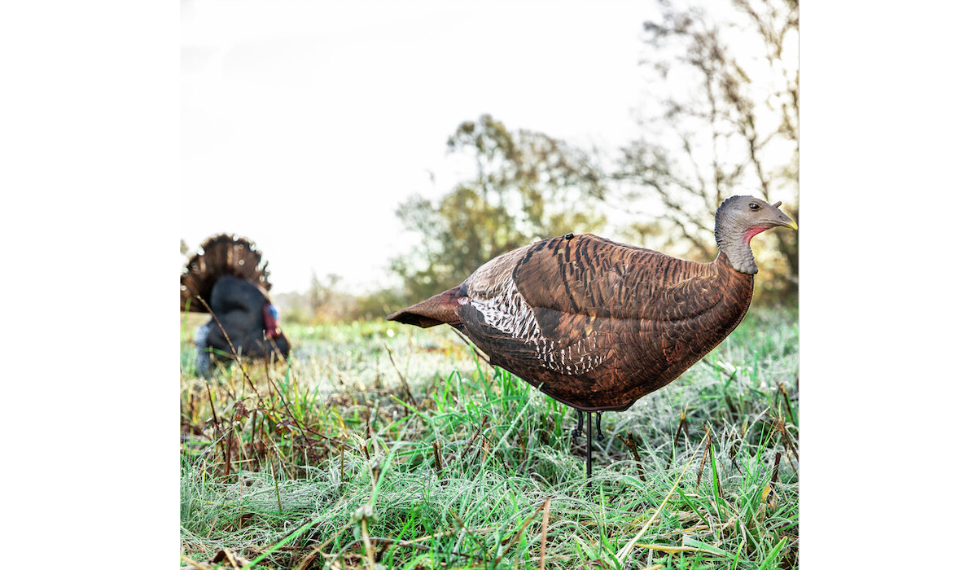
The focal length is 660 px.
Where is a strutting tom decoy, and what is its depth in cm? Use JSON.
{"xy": [231, 301], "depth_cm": 391.6}
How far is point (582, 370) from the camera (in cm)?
206.4
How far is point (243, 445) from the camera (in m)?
2.52
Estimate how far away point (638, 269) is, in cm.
203.5
